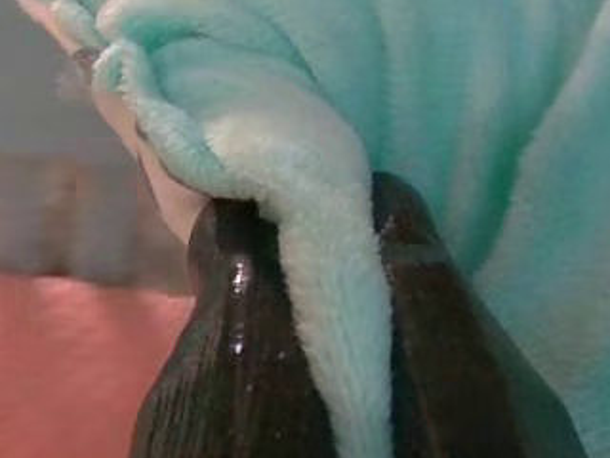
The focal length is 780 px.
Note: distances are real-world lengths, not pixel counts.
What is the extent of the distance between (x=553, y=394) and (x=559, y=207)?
1.69 inches

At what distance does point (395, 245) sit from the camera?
7.3 cm

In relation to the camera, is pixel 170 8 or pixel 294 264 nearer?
pixel 294 264

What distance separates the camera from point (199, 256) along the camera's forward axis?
72mm

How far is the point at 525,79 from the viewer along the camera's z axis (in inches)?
4.57

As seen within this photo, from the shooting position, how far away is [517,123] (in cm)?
11.4

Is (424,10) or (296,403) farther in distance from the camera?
(424,10)

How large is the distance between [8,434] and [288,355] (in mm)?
596

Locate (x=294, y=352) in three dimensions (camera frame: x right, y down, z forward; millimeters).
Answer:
(-1, 10, 63)

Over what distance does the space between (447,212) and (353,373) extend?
0.048 metres

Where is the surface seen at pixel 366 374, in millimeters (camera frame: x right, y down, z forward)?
(5, 12, 64)

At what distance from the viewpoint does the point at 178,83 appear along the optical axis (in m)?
0.092

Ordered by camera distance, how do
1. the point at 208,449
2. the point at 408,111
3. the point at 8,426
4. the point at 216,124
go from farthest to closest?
the point at 8,426 > the point at 408,111 > the point at 216,124 > the point at 208,449

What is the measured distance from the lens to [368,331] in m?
0.066

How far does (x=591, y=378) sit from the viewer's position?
90 millimetres

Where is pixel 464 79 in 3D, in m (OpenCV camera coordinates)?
(0.023, -0.022, 0.113)

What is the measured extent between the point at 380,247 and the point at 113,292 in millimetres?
665

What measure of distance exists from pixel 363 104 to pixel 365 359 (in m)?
0.050

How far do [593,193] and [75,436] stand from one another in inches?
22.66

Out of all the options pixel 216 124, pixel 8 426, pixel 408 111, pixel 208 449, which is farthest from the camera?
pixel 8 426

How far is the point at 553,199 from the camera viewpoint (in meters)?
0.107

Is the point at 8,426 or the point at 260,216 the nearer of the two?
the point at 260,216

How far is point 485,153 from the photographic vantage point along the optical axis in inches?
4.37
